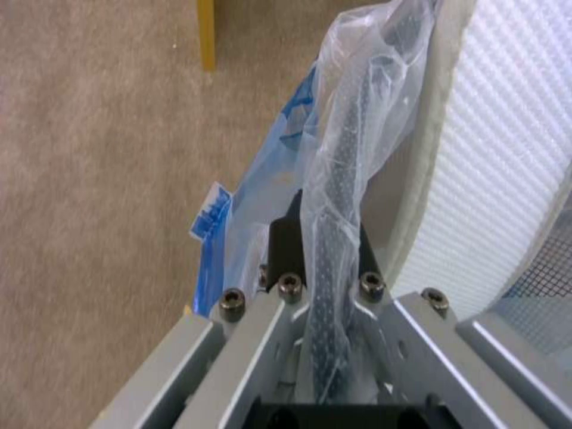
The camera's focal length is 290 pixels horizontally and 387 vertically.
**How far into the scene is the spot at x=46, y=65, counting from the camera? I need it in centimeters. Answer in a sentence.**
In this image, the depth of the spot at x=46, y=65 is roughly 53.4 cm.

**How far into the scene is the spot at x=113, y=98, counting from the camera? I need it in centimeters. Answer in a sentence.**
In this image, the depth of the spot at x=113, y=98 is roughly 53.7 cm.

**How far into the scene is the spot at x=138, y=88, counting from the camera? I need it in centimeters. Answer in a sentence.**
In this image, the depth of the spot at x=138, y=88 is roughly 55.2 cm.

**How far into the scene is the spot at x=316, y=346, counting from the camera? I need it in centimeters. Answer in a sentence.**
In this image, the depth of the spot at x=316, y=346 is roughly 9.4 cm.

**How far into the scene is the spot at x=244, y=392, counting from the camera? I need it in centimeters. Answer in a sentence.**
In this image, the depth of the spot at x=244, y=392 is roughly 6.6 cm.

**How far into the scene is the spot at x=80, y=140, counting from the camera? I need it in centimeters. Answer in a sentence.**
In this image, the depth of the spot at x=80, y=140 is roughly 50.6 cm.

